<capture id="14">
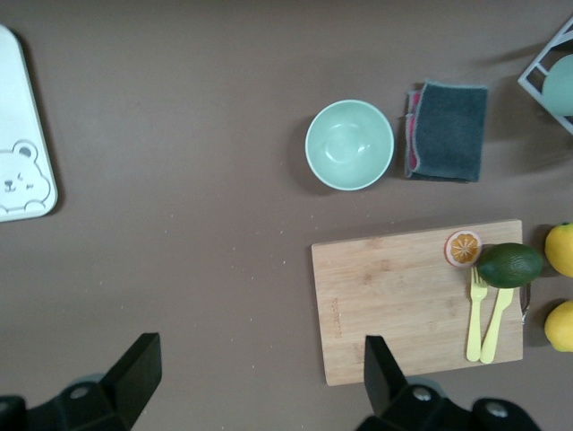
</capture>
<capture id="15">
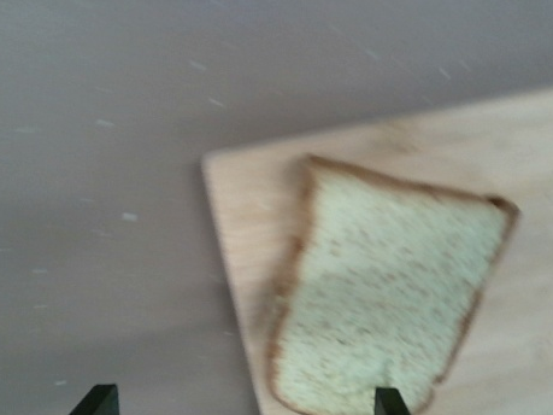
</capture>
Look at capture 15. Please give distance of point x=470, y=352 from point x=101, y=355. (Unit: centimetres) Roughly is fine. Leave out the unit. 22
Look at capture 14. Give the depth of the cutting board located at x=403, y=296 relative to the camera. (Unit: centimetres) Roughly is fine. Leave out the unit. 54
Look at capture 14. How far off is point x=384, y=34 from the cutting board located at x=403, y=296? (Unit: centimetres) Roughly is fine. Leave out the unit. 39
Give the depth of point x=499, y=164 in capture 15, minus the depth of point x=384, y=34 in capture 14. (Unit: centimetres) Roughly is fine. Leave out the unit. -25
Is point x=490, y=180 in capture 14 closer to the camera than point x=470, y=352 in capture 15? No
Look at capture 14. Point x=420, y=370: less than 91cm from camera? Yes
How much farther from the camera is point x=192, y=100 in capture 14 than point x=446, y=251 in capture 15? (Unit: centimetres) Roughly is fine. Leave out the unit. 26
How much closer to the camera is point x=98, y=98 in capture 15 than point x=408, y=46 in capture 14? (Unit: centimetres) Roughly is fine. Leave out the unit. 27
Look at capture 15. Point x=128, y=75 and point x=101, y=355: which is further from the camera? point x=101, y=355
